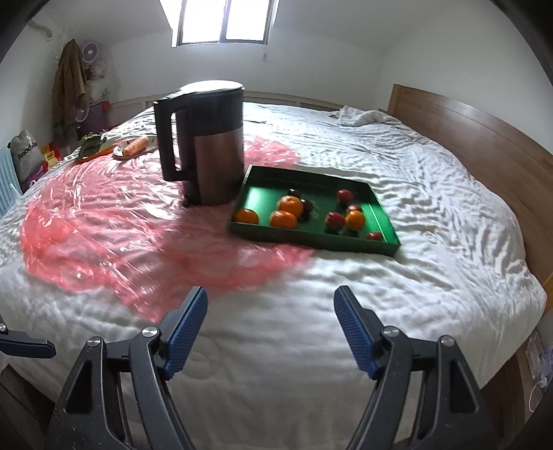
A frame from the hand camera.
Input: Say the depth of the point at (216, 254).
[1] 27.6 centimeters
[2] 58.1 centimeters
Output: 1
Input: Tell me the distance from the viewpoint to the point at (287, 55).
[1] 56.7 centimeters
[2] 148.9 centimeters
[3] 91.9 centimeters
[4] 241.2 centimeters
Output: 2
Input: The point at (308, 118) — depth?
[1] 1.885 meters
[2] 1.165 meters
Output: 2
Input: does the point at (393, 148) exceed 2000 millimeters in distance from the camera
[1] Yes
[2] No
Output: 2
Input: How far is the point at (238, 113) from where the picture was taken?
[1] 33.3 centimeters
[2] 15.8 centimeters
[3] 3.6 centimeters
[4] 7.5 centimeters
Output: 1
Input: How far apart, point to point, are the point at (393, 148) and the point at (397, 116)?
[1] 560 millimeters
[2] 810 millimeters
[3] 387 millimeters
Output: 2
